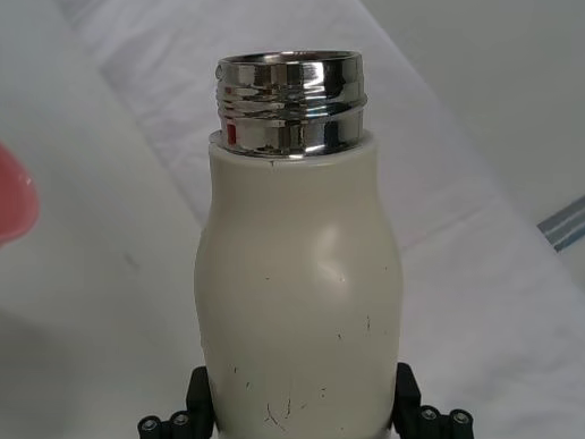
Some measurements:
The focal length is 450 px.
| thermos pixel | (298, 295) |
